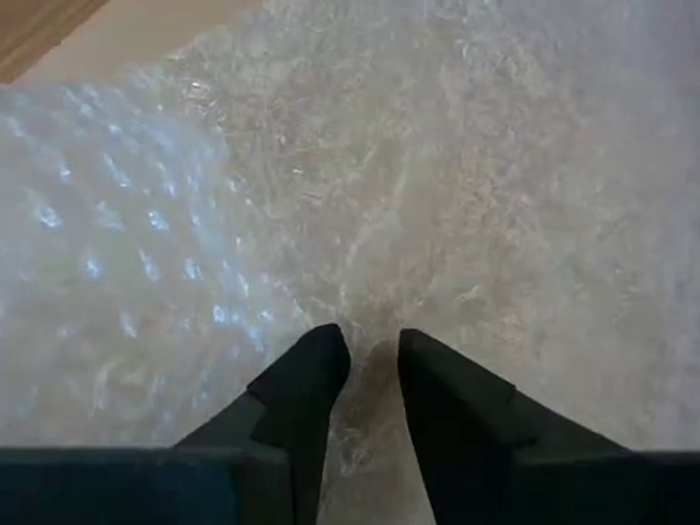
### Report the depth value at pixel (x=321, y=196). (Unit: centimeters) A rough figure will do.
About 12 cm.

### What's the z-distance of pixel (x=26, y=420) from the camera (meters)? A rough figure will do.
I'd say 0.09 m.

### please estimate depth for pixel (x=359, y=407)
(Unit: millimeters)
Around 109 mm.

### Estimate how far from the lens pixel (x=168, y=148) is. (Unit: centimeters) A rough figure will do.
11 cm.

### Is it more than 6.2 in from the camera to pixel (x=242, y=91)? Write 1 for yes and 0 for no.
0

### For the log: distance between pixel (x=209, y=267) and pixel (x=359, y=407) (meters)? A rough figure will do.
Straight line: 0.05 m.

